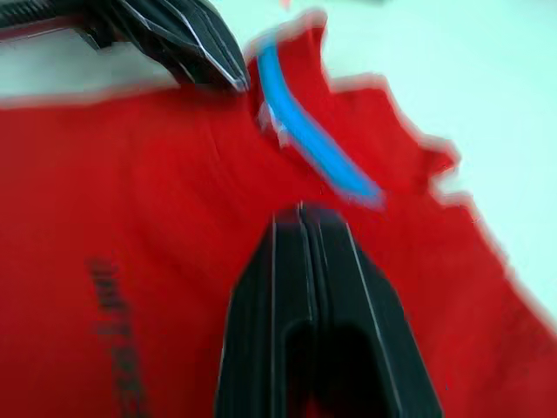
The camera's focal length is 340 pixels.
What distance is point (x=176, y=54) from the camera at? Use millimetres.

Around 133 millimetres.

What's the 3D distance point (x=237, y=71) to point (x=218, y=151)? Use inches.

Around 1.3 inches.

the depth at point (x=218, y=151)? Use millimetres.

Around 131 millimetres.

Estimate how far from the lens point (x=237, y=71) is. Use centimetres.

Around 13.2 centimetres.

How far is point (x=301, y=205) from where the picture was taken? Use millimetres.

Around 82 millimetres.

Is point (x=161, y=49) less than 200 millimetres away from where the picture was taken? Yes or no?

Yes.

